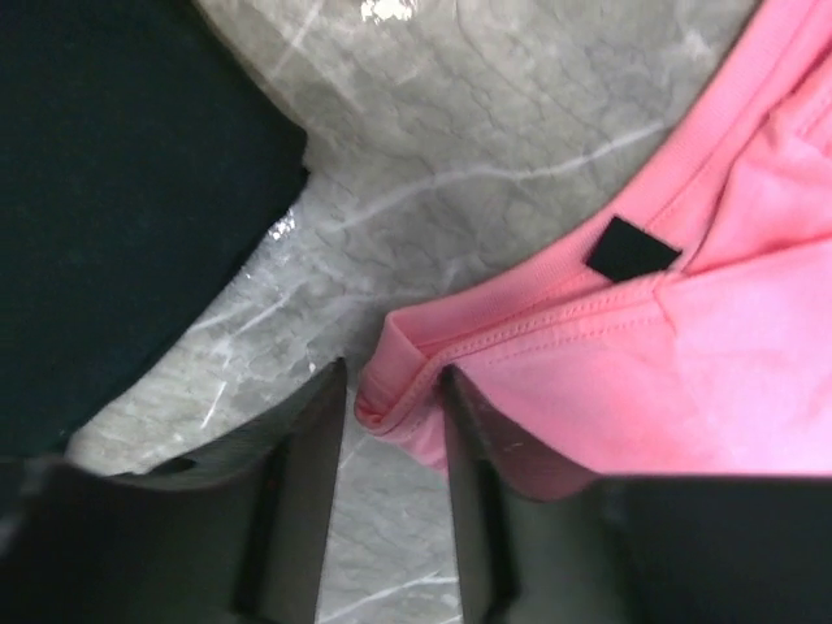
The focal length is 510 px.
Input: If the small black tag located at (625, 254) were knocked straight sideways toward the farther of the photo's left and right edges, which edge would it head for, left or right?
Output: left
Input: When the pink cloth located at (692, 369) is dragged toward the photo's centre, which side of it leads, right or left?
Output: left
Input: Would cropping away the left half of the photo leave the part of the pink cloth located at (692, 369) in it?
Output: yes
